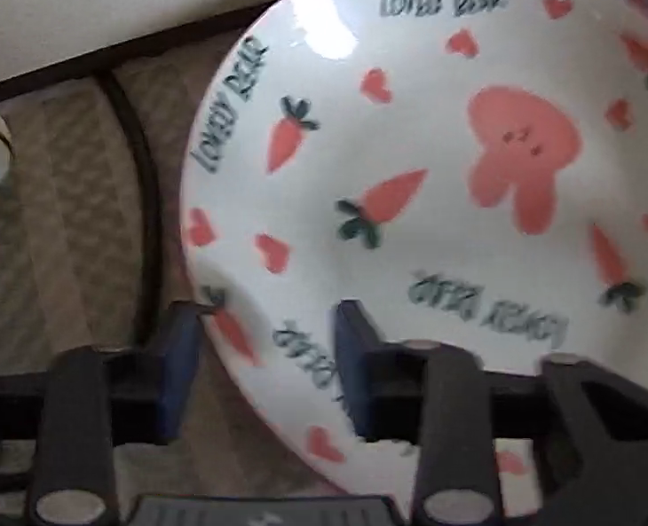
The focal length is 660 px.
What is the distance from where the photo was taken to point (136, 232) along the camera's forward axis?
0.674ft

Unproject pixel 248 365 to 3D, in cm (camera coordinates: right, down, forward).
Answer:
(-1.9, 2.6, 16.6)

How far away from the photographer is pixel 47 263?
0.648 ft

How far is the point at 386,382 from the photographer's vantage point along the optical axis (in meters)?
0.108

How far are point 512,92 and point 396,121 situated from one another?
4.8 cm

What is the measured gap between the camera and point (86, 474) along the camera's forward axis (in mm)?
68

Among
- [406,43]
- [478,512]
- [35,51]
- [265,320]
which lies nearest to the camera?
[478,512]

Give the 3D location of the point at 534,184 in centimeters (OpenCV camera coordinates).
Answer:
(7.3, -2.5, 21.9)

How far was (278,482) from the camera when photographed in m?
0.184

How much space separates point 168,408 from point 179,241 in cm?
11.1

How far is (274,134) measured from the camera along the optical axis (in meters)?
0.207

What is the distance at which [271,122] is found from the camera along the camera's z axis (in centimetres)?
20.6

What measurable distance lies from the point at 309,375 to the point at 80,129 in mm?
117

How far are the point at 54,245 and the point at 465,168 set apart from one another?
0.138 metres

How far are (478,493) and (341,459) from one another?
0.095 meters

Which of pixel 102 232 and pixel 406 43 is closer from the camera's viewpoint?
pixel 102 232

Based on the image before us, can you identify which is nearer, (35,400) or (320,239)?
(35,400)

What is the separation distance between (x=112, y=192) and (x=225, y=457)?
3.67 inches

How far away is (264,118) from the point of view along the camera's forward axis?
204 millimetres

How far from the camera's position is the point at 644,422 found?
84 mm

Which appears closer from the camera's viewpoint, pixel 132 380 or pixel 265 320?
pixel 132 380

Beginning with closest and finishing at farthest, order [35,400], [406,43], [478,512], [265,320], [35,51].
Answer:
1. [478,512]
2. [35,400]
3. [265,320]
4. [35,51]
5. [406,43]

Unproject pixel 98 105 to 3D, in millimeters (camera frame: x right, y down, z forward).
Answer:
(-80, -55, 220)
